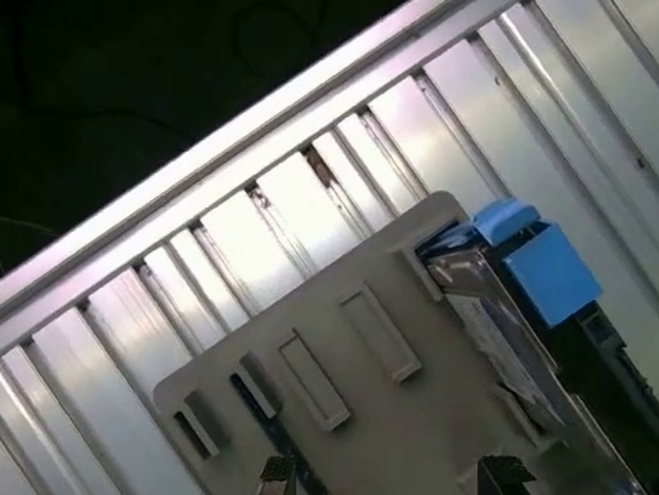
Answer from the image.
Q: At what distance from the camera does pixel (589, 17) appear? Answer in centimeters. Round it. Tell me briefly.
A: In camera coordinates, pixel (589, 17) has a depth of 34 centimeters.
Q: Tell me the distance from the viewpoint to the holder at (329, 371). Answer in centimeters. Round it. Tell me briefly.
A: From the lens, the holder at (329, 371) is about 32 centimeters away.
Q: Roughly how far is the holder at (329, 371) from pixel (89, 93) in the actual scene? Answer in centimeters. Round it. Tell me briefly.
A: As the crow flies, the holder at (329, 371) to pixel (89, 93) is 106 centimeters.
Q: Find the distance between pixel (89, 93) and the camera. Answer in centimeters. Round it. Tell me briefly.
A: The range from the camera to pixel (89, 93) is 118 centimeters.
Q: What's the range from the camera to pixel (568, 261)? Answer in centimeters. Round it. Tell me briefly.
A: Relative to the camera, pixel (568, 261) sits at a depth of 17 centimeters.
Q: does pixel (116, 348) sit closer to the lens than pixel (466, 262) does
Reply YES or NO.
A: NO
